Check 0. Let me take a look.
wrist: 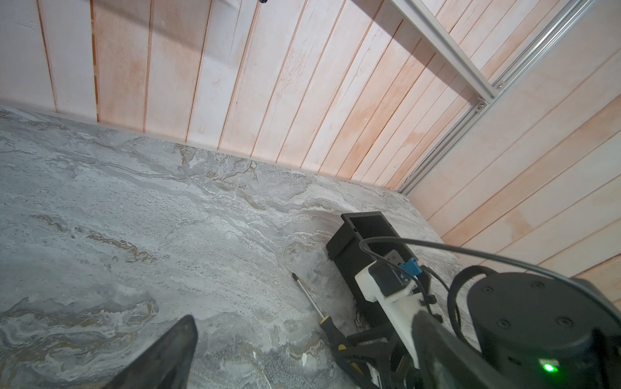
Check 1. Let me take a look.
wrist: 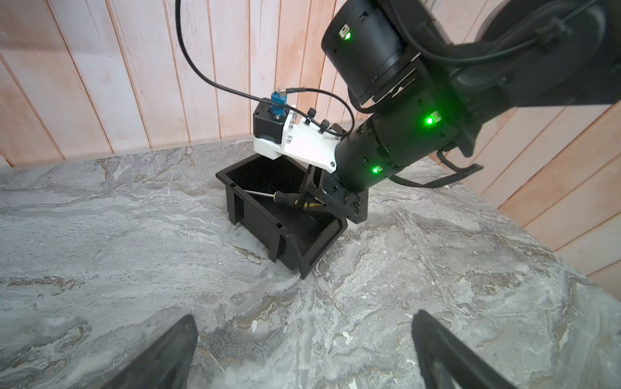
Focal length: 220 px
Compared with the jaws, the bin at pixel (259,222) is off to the left.
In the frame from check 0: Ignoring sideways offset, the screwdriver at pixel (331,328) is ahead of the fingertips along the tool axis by 121mm.
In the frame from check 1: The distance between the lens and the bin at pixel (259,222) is 309mm.
